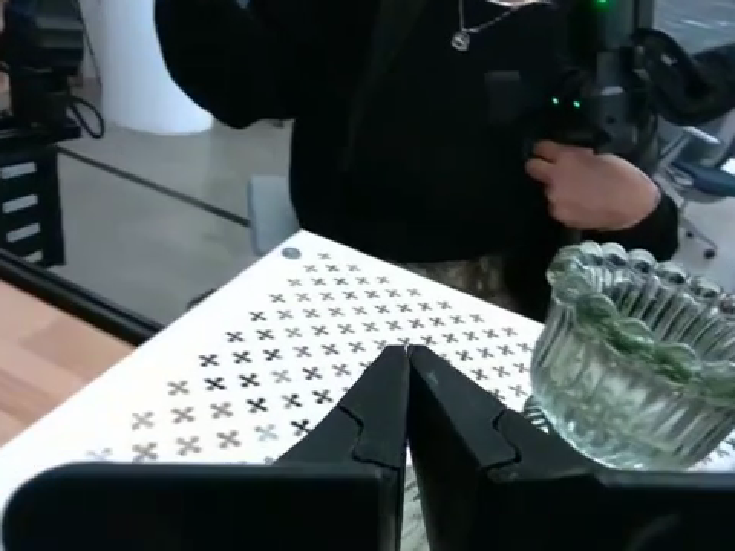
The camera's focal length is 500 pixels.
1. Who's farther from the camera here, point [282, 227] or point [242, 325]?
point [282, 227]
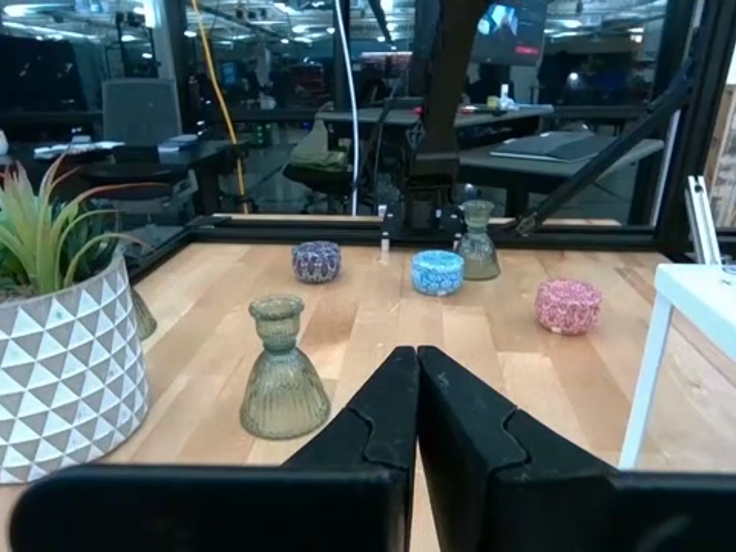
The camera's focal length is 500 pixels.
2. Who's farther from the camera here, point [566, 31] or point [83, 261]?
point [566, 31]
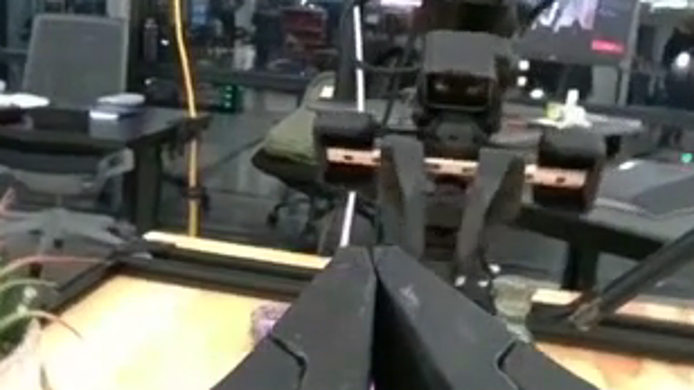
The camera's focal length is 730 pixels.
3. Who's farther from the camera here, point [564, 140] or point [652, 84]?
point [652, 84]
